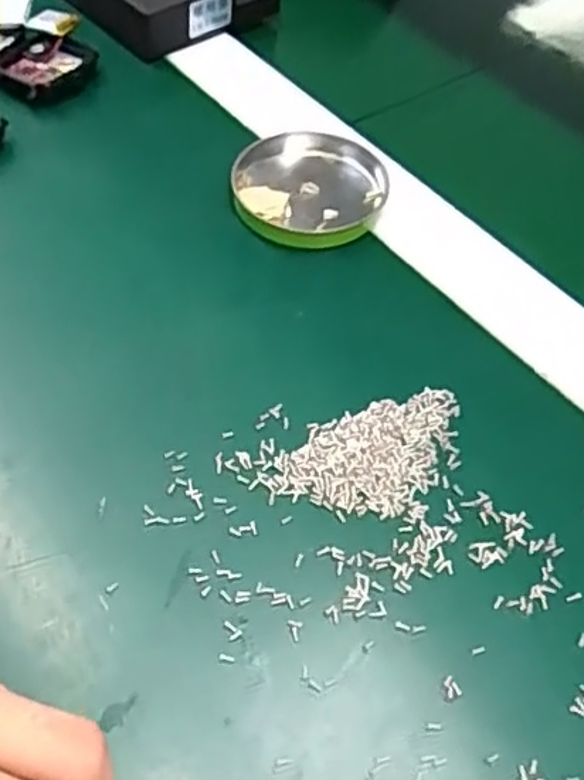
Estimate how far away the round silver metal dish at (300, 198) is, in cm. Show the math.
Opposite edges: (229, 188), (389, 188)
Real size ≈ 7.0 cm
Apparent size = 389 - 229 = 160 px
Focal length ≈ 800 px
Distance = focal length * real size / apparent size = 800 * 7.0 / 160 = 35.0 cm
